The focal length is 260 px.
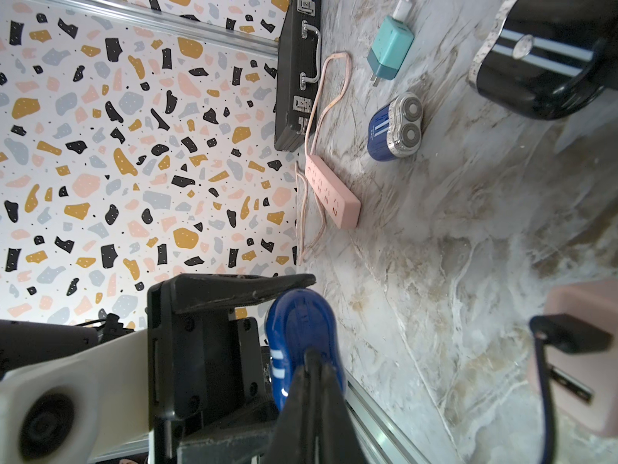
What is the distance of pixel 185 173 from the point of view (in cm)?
73.2

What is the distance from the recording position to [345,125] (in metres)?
0.432

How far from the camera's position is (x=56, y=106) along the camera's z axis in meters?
0.648

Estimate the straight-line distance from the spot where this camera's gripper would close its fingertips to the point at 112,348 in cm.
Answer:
11.0

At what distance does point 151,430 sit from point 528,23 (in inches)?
11.28

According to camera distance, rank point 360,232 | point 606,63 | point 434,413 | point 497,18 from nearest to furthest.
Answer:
point 606,63 < point 497,18 < point 434,413 < point 360,232

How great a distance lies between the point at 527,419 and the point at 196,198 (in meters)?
0.763

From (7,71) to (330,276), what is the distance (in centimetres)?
87.3

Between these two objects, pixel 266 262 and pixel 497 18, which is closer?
pixel 497 18

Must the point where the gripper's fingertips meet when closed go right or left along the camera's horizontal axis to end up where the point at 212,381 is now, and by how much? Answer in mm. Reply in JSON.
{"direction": "left", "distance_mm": 61}

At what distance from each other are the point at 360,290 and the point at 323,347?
0.918 ft

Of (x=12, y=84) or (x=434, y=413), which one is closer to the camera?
(x=434, y=413)

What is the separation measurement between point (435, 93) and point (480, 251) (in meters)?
0.144

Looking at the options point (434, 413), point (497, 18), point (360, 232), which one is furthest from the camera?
point (360, 232)

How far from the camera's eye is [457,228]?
0.213 meters

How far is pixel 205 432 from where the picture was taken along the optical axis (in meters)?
0.134

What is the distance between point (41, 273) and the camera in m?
0.644

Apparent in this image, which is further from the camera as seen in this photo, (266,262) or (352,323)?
(266,262)

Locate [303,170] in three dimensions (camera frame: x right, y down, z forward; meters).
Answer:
(-0.015, -0.152, 0.689)

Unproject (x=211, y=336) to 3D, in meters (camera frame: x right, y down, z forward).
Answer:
(-0.063, 0.063, 0.170)

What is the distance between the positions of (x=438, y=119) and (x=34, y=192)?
0.882m

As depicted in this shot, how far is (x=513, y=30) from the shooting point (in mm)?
142

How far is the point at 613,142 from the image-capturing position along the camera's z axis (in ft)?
0.415

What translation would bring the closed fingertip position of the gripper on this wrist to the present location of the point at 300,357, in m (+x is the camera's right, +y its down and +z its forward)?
(-0.006, -0.005, 0.004)

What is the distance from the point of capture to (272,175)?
31.39 inches

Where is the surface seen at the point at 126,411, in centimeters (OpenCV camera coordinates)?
(-9.2, 8.4, 13.3)

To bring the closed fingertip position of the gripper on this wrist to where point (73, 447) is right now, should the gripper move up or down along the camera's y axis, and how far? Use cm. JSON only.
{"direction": "down", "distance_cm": 2.3}
